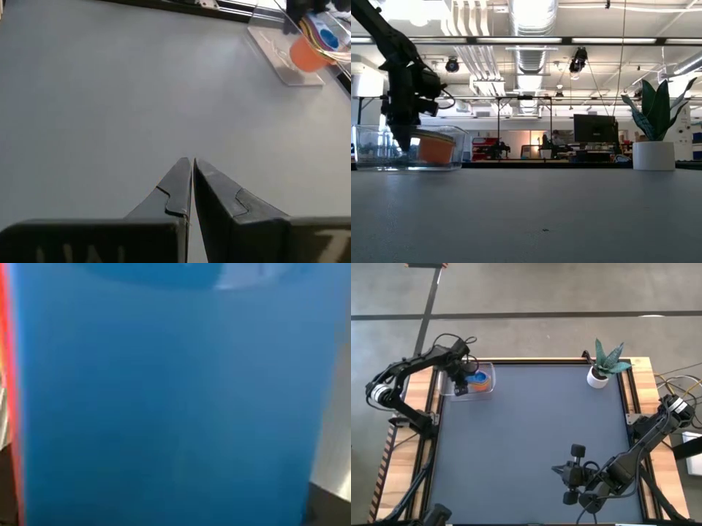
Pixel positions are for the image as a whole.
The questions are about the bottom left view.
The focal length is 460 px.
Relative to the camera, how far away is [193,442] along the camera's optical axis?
0.057 metres

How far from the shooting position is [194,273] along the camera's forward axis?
0.050 metres

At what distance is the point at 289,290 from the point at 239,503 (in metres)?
0.027

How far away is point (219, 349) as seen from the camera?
0.053 m

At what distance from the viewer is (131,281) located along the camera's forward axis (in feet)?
0.161

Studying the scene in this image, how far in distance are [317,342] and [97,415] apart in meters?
0.026

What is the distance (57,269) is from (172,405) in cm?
2.1

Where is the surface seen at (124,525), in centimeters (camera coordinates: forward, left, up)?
(6.0, 0.7, -1.7)

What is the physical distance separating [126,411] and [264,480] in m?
0.019

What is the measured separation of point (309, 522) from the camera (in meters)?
0.066

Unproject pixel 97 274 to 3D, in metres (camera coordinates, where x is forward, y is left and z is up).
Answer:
(0.048, 0.008, 0.013)

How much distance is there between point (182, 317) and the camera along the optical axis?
0.168 feet

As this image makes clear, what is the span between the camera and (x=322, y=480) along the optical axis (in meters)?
0.174

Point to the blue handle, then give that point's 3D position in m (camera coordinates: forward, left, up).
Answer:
(179, 377), at (0.054, 0.000, 0.002)

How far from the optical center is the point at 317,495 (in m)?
0.074
